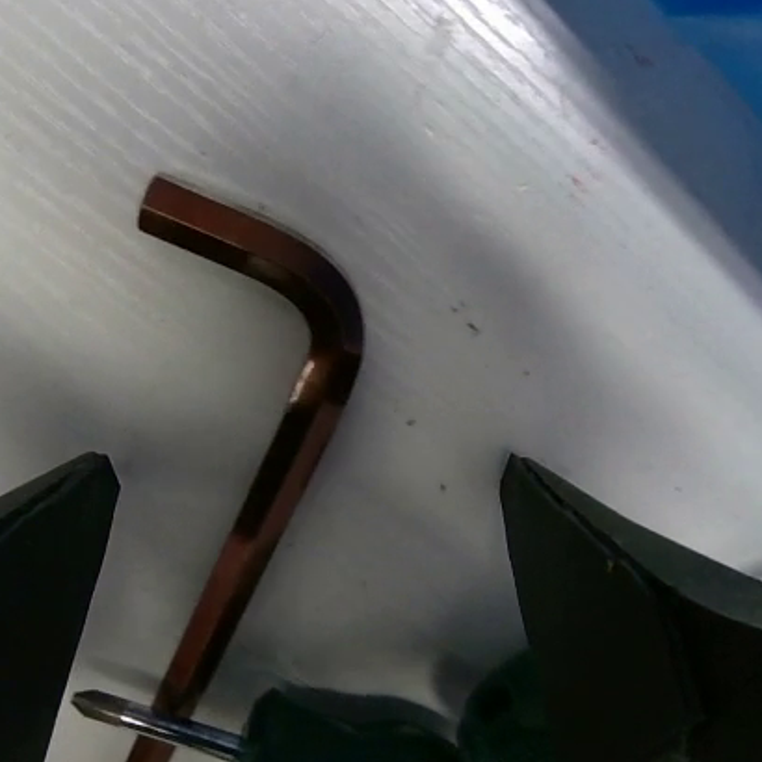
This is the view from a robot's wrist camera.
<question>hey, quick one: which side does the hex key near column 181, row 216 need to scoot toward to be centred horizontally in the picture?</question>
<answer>right</answer>
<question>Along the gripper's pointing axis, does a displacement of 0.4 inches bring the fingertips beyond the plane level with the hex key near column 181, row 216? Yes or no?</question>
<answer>no</answer>
